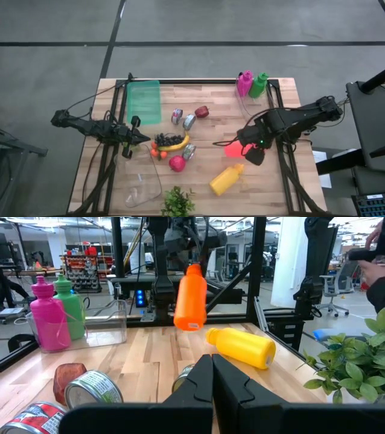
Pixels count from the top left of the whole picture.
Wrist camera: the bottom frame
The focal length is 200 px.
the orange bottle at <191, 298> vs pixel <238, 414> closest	Pixel <238, 414>.
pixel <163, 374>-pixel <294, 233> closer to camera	Pixel <163, 374>.
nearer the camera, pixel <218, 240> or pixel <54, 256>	Pixel <218, 240>.
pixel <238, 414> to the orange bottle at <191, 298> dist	42.0 centimetres.
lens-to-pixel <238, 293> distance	100.9 centimetres.
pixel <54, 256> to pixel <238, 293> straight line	450.8 centimetres.
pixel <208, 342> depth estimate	55.8 centimetres.
